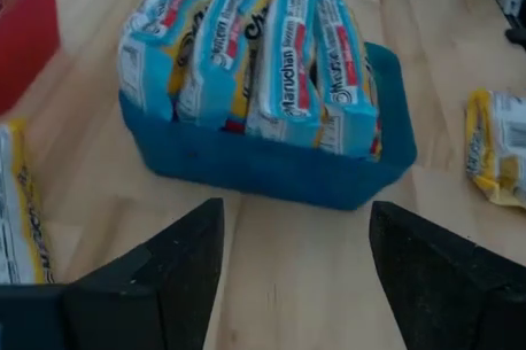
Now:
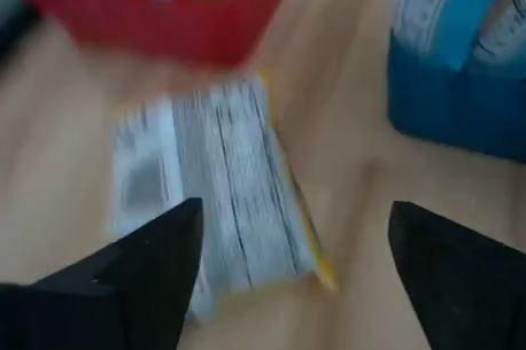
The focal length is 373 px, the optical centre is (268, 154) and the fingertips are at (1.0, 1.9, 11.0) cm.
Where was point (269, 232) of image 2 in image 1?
out of view
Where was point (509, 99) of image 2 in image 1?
[216, 143]
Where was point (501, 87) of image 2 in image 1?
[207, 134]
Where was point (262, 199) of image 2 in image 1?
out of view
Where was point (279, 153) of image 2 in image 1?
[17, 195]
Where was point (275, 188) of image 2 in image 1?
[3, 229]
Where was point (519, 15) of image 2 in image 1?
[193, 82]
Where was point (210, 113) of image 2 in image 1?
out of view
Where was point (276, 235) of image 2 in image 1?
out of view
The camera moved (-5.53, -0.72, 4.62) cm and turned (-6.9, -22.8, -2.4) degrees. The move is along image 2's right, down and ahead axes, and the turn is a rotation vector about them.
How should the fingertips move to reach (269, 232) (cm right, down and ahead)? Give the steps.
Same point in image 1: out of view, so can't triangulate
Depth by eye ≈ 17.9 cm
Right of the camera = (x - centre x) · depth / focal length = (269 - 268) · 17.9 / 373 = 0.0 cm
Down from the camera = (y - centre y) · depth / focal length = (232 - 154) · 17.9 / 373 = 3.7 cm
From the fingertips = (right, down, depth) - fingertips = (0.0, 3.7, 17.9) - (1.0, 1.9, 11.0) = (-1.0, 1.8, 6.9) cm
Between the fingers? no
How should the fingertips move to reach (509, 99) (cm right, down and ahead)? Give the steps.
Same point in image 1: (216, 143)
Lens distortion: small
With the camera's turn undone = (216, 143) rotated by (6.9, 22.8, 2.4) degrees = (369, 97)
Parallax in x = 369 - 509 = -140 px
Pixels from centre = 369 - 268 = 101 px
Depth = (focal length · move right - pixels from centre · move ahead) / parallax = (373 · (-5.53) - 101 · 4.62) / (-140) = (-2062.69 - 466.62) / (-140) = -2529.31 / (-140) = 18.1 cm
Right of the camera ≈ 11.9 cm
Down from the camera ≈ -2.7 cm
From the fingertips = (right, down, depth) - fingertips = (11.9, -2.7, 18.1) - (1.0, 1.9, 11.0) = (10.9, -4.6, 7.1) cm
Between the fingers? no
